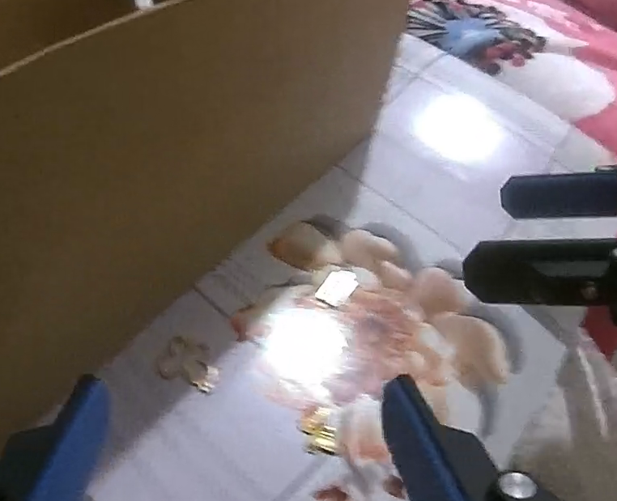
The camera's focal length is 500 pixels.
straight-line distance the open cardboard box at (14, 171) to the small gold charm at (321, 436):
5 inches.
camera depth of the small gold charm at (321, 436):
6 inches.
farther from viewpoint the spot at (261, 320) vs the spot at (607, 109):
The spot at (607, 109).
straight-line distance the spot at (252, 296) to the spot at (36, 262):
4 inches.
